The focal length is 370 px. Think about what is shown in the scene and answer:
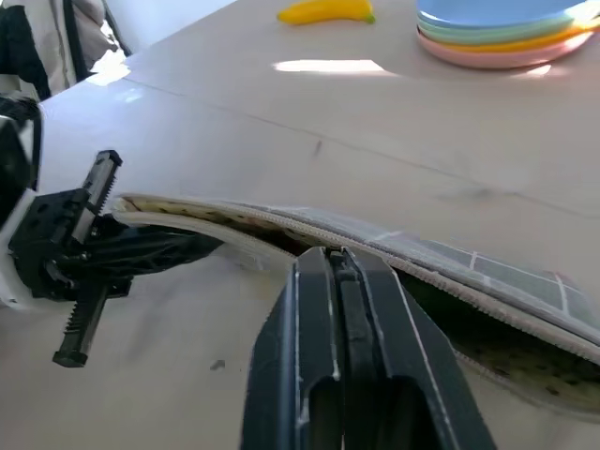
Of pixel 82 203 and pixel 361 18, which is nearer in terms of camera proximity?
pixel 82 203

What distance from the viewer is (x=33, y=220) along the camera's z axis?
187 millimetres

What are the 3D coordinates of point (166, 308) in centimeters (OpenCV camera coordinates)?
(-8.4, 5.5, 24.1)

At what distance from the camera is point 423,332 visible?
0.206 ft

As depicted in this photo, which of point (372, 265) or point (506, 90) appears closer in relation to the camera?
point (372, 265)

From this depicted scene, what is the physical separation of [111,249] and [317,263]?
0.496 ft

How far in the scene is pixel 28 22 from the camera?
34.33 inches

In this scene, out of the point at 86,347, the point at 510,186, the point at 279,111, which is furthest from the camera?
the point at 279,111

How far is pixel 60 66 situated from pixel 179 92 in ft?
2.115

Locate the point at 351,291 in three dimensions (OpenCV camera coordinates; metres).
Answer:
(0.011, 0.013, 0.072)

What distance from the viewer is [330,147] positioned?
1.101ft

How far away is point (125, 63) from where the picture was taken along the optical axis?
2.088 ft

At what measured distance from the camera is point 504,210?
0.804 ft

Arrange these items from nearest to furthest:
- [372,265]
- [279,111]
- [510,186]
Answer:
1. [372,265]
2. [510,186]
3. [279,111]

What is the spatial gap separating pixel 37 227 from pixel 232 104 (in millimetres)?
293

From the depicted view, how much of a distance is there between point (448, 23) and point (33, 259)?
40.6 centimetres

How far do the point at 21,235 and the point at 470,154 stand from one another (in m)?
0.303

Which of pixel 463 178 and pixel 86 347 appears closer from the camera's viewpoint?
pixel 86 347

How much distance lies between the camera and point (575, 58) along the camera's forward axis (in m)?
0.352

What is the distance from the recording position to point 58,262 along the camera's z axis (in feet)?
0.608

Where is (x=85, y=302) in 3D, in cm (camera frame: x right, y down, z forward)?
(-11.0, 4.1, 19.2)

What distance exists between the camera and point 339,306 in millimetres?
69

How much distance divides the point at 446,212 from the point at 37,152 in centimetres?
25.0
